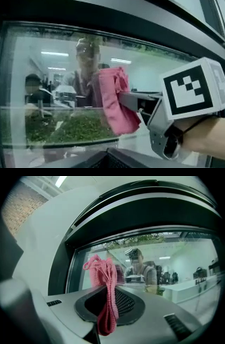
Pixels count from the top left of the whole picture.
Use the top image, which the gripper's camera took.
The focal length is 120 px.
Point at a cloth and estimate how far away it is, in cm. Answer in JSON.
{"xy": [114, 108], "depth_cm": 25.5}
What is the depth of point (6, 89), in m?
0.256
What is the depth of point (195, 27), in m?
0.316
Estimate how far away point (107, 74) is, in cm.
26.0
